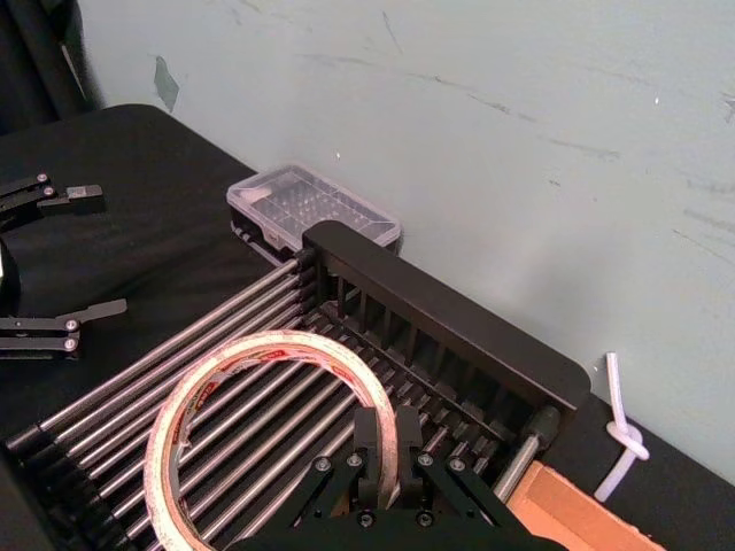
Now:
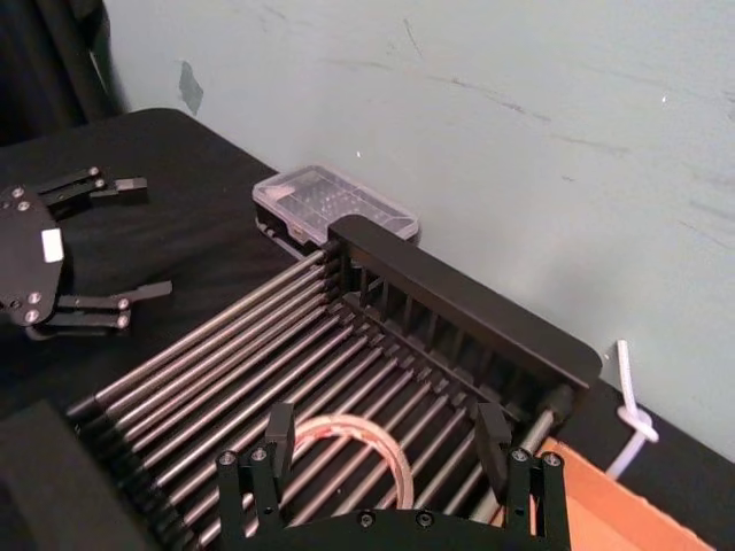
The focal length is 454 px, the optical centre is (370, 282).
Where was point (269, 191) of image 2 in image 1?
[244, 193]
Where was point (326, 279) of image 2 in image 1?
[301, 288]
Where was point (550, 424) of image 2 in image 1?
[535, 449]
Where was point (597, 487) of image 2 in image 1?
[585, 511]
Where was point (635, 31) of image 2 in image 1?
[626, 27]
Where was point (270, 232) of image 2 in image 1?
[246, 236]
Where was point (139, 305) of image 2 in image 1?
[91, 325]
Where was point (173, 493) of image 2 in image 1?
[132, 525]
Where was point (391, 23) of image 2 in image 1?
[368, 16]
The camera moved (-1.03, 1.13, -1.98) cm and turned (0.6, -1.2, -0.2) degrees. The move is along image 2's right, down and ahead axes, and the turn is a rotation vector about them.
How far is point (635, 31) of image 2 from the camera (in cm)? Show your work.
Match in image 1: (626, 27)
Lens distortion: small
With the camera's turn undone = (626, 27) rotated by (-0.6, 1.2, 0.2) degrees = (638, 31)
Shift in x = 638 - 635 = 3 px, too small to triangulate
Depth by eye ≈ 25.3 cm
